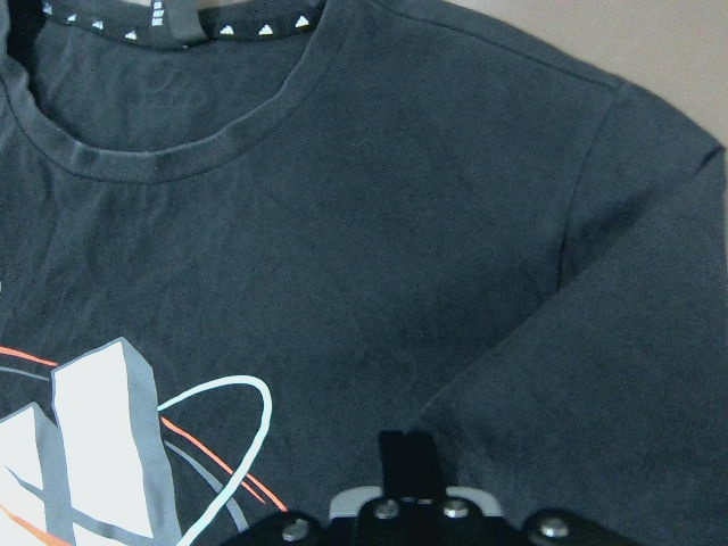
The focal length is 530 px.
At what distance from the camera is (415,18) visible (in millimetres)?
239

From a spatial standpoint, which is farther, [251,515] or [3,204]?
[3,204]

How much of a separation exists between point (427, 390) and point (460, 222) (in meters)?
0.069

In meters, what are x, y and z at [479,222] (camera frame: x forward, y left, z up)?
(0.215, -0.047, 0.020)

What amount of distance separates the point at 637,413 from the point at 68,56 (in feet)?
1.005

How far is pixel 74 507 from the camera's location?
0.690 feet

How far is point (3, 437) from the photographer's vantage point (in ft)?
0.720

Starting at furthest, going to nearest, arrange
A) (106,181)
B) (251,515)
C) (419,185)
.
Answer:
(106,181), (419,185), (251,515)

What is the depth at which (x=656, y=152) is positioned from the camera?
0.699 feet

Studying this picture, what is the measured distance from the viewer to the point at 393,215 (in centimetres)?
22.0

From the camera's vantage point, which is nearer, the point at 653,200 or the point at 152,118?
the point at 653,200

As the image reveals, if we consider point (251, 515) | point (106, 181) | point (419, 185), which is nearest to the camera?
point (251, 515)

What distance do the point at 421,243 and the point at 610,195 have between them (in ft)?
0.255

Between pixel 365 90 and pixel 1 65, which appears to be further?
pixel 1 65

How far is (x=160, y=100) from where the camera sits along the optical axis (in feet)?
0.832

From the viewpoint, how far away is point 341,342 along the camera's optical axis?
0.211 metres

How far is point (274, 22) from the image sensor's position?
0.249m

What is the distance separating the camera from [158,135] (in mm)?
249

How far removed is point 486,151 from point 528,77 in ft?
0.128

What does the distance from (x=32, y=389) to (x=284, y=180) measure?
14.2 centimetres

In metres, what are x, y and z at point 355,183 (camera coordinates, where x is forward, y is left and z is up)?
(0.226, 0.004, 0.038)

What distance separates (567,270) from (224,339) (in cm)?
14.1

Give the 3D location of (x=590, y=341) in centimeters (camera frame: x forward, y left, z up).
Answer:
(18.7, -8.0, -2.5)
